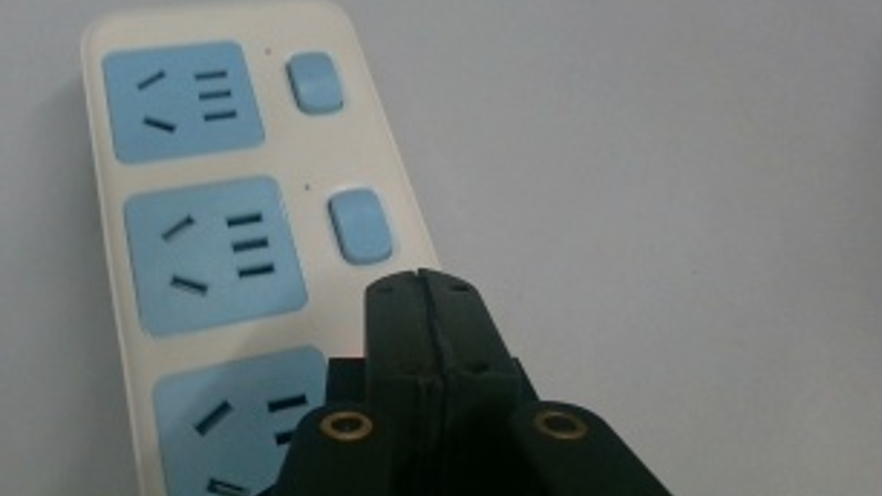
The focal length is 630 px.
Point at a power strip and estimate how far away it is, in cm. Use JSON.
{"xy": [260, 214], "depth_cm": 14.0}
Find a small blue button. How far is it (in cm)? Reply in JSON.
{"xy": [358, 220], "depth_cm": 14.3}
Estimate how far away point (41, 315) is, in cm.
15.3
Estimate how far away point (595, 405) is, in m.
0.165
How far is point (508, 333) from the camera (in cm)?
17.0
